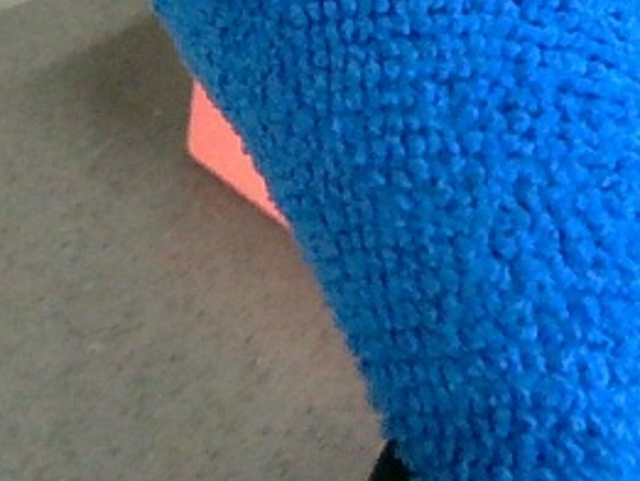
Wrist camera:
**Question:** Say the depth of the point at (1, 11). Tell me briefly.
**Answer:** In camera coordinates, the point at (1, 11) has a depth of 62.9 cm.

**Question:** Estimate the camera's range to the point at (251, 251). Tell me briefly.
**Answer:** Relative to the camera, the point at (251, 251) sits at a depth of 54.5 cm.

**Question:** Depth of the point at (364, 69) from the viewer? Tell me briefly.
**Answer:** The distance between the lens and the point at (364, 69) is 7.7 cm.

